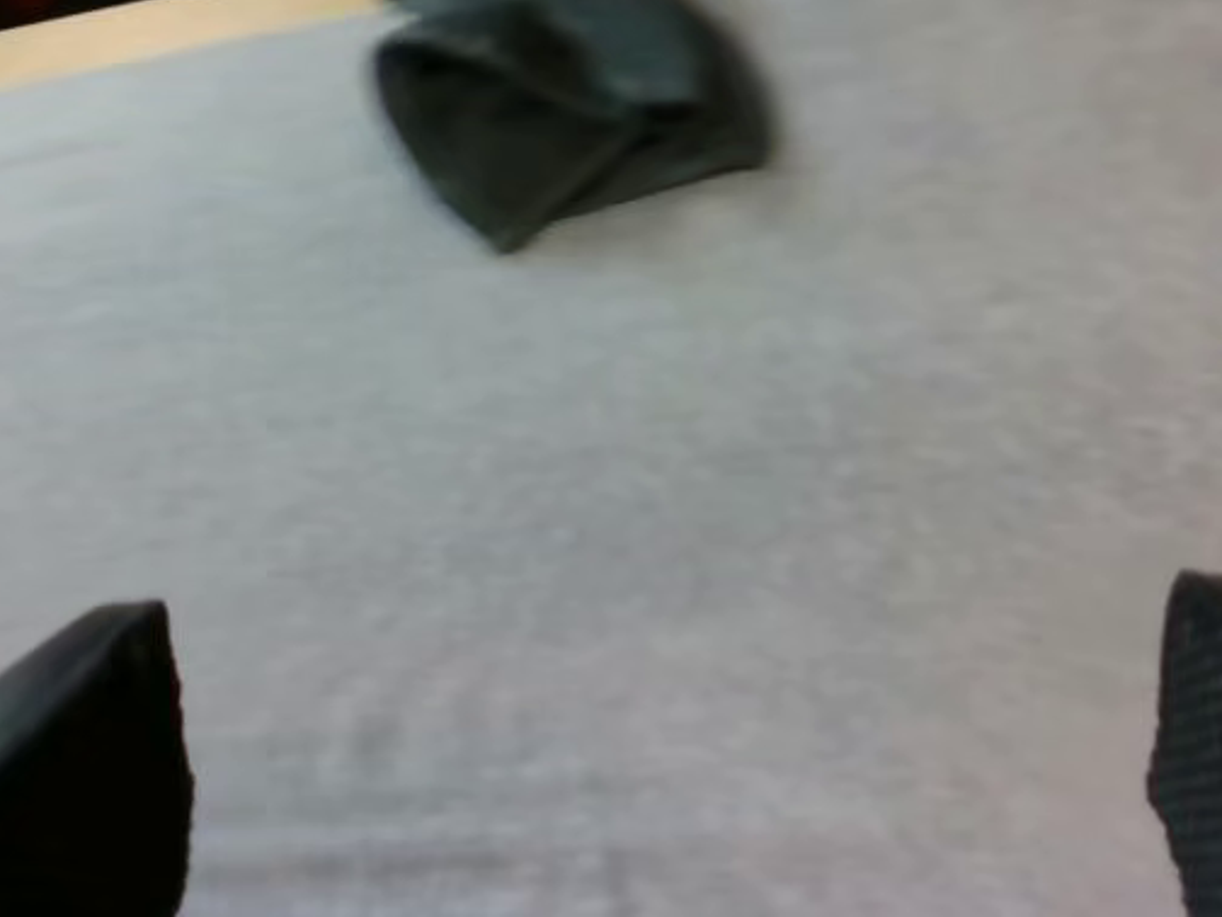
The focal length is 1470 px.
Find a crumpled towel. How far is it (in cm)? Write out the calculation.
Pixel: (556, 59)
Edges: (383, 109), (688, 4)
Size in the image = sqrt((688 - 383)^2 + (109 - 4)^2) = 323 px
Physical size ≈ 13.3 cm
Distance = focal length * physical size / size in the image = 1470 * 13.3 / 323 = 60.5 cm
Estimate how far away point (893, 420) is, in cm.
48.3
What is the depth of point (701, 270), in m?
0.560
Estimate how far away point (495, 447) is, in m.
0.527
